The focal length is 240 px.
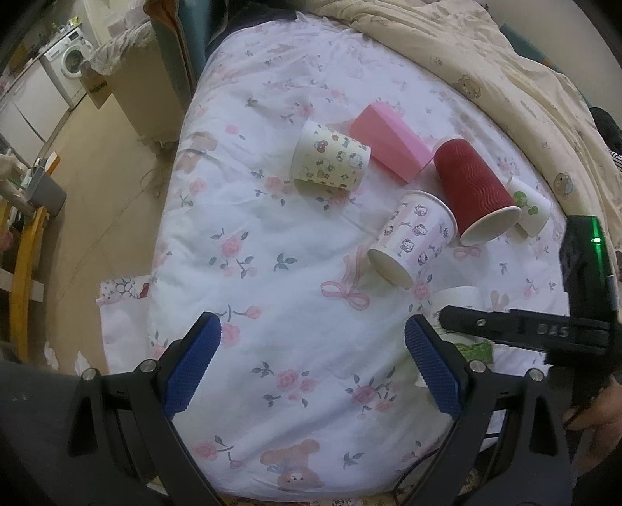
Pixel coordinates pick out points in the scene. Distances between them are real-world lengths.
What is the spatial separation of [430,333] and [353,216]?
0.174 metres

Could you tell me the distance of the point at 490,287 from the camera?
236mm

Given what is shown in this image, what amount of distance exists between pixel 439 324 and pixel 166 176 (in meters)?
1.005

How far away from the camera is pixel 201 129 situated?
0.843ft

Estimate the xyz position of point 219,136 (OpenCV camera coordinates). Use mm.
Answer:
(-115, -140, 256)

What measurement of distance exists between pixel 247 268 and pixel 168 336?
9.8 cm

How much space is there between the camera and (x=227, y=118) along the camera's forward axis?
0.883 ft

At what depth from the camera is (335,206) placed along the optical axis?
252 mm

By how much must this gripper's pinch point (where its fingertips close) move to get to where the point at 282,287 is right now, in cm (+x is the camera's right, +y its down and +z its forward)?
(-2.7, -0.1, 8.3)

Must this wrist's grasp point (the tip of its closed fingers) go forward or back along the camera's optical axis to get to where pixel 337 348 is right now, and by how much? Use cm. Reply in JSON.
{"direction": "forward", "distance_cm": 6.7}

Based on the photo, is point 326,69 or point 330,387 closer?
point 330,387

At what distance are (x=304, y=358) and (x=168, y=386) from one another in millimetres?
146

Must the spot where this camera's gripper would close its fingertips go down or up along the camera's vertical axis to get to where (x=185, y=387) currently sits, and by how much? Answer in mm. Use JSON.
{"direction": "down", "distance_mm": 17}

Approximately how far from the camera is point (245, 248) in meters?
0.222

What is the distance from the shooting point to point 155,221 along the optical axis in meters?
0.754

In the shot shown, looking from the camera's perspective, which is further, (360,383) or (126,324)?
(126,324)

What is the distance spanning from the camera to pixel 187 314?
7.29 inches

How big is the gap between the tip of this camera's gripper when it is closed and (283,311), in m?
0.081

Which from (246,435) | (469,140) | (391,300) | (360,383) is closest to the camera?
(246,435)

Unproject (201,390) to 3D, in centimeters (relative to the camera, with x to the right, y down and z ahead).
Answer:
(-9.4, 11.8, 16.1)

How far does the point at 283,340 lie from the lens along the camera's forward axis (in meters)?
0.194

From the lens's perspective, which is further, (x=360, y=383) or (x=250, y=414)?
(x=360, y=383)

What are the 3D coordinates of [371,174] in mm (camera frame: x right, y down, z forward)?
(70, -90, 272)

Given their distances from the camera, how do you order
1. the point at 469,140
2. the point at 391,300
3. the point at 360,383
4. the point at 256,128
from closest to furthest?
the point at 360,383 < the point at 391,300 < the point at 256,128 < the point at 469,140

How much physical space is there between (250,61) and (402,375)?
0.514m

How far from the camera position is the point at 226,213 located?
229mm

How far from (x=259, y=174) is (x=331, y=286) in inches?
5.82
